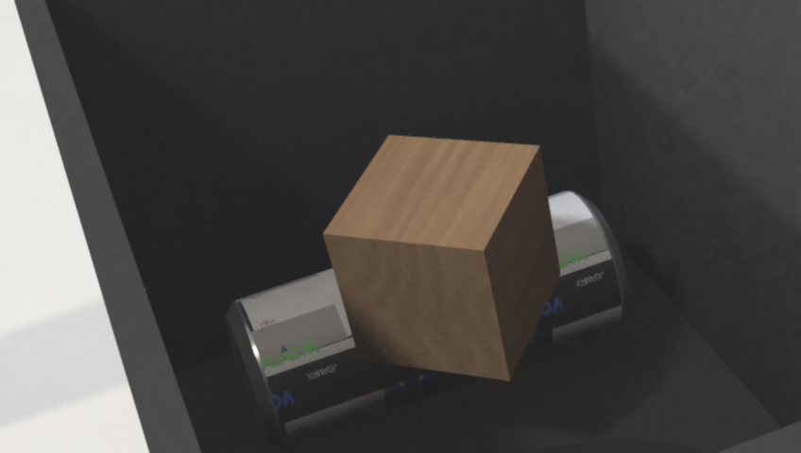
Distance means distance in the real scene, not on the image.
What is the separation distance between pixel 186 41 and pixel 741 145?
183 mm

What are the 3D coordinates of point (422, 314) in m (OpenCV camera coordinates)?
(0.007, 0.026, 0.428)

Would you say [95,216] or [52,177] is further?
[52,177]

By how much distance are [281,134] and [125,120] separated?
0.182ft

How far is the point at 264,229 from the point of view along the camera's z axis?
0.523m

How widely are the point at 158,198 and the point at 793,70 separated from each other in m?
0.225

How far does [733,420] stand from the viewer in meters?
0.476

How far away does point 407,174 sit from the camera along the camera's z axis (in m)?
0.439

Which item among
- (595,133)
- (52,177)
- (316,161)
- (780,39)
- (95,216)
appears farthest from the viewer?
(52,177)

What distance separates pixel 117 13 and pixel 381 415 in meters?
0.165

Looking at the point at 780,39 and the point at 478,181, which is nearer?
the point at 780,39

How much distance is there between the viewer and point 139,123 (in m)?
0.485

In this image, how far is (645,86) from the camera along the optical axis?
49.0 centimetres

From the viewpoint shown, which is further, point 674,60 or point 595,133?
point 595,133

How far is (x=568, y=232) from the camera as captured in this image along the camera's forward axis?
19.33 inches

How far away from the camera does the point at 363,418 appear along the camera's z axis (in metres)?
0.490

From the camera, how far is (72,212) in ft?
2.147

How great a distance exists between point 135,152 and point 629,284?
0.627 ft

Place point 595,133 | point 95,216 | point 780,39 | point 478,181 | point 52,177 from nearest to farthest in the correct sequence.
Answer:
point 95,216
point 780,39
point 478,181
point 595,133
point 52,177

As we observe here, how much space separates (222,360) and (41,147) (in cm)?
21.7

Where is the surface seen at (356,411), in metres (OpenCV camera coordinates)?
(-0.015, 0.062, 0.482)

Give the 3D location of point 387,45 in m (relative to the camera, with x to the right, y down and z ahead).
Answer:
(-0.004, -0.063, 0.502)

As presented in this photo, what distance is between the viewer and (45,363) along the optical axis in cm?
56.5
